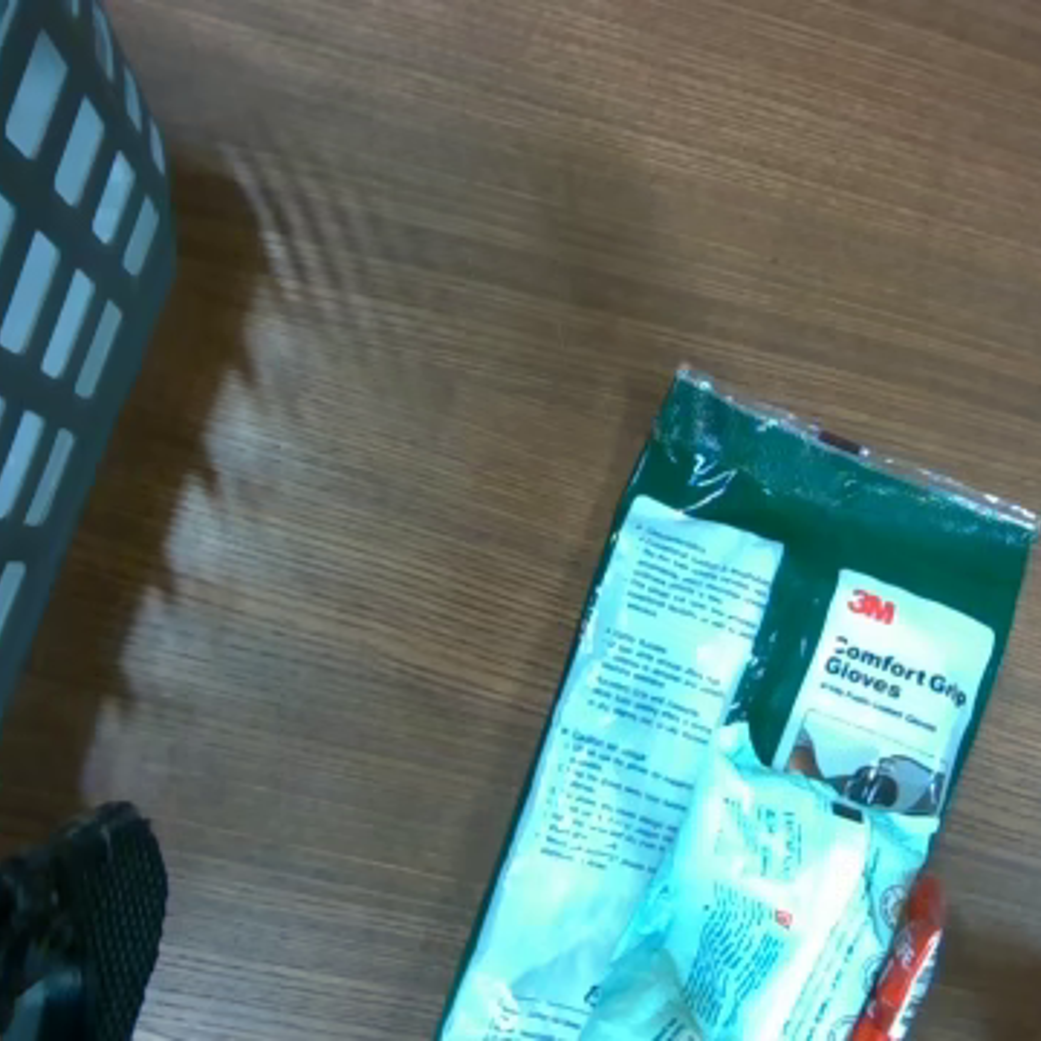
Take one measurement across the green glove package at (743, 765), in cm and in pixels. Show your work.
Real size ≈ 12.4 cm
Edges: (558, 702), (933, 830)
Size in the image = sqrt((933 - 558)^2 + (830 - 702)^2) = 396 px
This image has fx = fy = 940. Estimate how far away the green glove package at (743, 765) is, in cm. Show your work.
Depth = focal length * real size / size in the image = 940 * 12.4 / 396 = 29.4 cm
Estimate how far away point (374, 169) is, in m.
0.319
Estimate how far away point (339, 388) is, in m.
0.308
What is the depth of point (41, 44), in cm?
18.7
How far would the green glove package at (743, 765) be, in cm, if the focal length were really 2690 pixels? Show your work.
Depth = focal length * real size / size in the image = 2690 * 12.4 / 396 = 84.2 cm
